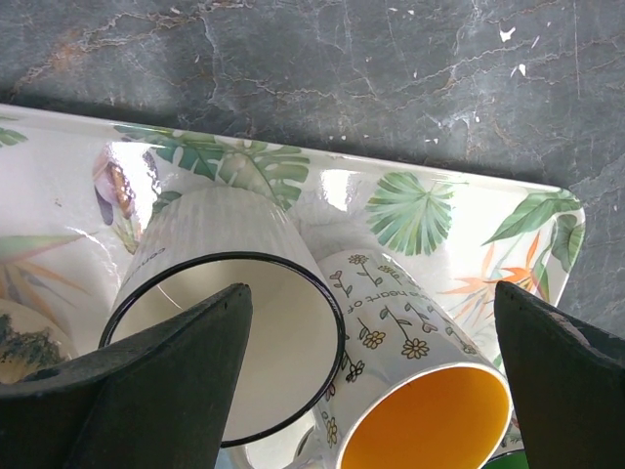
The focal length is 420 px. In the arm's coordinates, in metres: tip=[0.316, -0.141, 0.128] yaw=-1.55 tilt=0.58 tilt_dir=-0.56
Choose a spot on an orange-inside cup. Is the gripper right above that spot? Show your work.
Orange-inside cup: pixel (434, 427)
Where the gripper would land: (306, 197)
Gap right in the image ≈ 0.043 m
Gap up in the image ≈ -0.109 m
Image right, in the arm's axes = (cos(yaw), sin(yaw)) = (cos(-1.55), sin(-1.55)) = (0.021, -1.000)
Image up, in the arm's axes = (-sin(yaw), cos(yaw)) = (1.000, 0.021)
Move = gap right × image right + gap up × image up = 0.043 × (0.021, -1.000) + (-0.109) × (1.000, 0.021) = (-0.108, -0.045) m
Target = tip + move = (0.316, -0.141) + (-0.108, -0.045) = (0.208, -0.186) m
Length of the move = √((-0.108)² + (-0.045)²) = 0.117 m
Lined up (within 0.02 m)? 0.117 ≥ 0.02, so no
